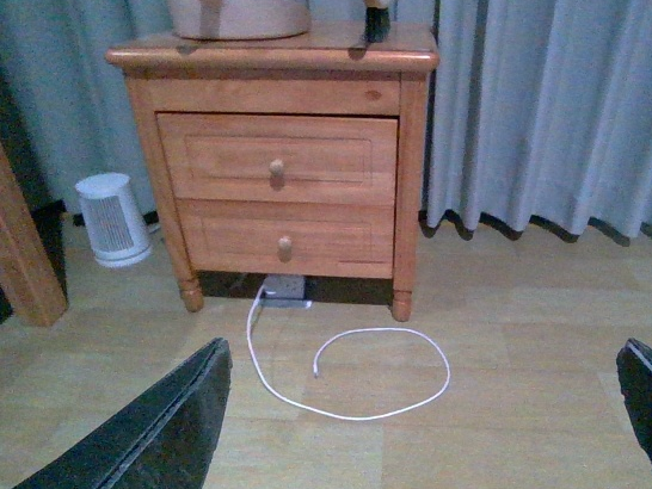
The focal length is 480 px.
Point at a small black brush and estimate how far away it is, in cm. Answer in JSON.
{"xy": [377, 2], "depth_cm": 79.3}
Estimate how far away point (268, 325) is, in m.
0.936
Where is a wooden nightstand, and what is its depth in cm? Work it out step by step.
Location: (282, 143)
Endpoints: (147, 160), (420, 173)
Span in the image = sqrt((420 - 147)^2 + (173 - 160)^2) = 273 px
Physical span: about 46.0 cm
Distance = focal length * physical span / span in the image = 480 * 46.0 / 273 = 80.9 cm
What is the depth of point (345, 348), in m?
0.882
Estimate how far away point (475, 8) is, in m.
0.912
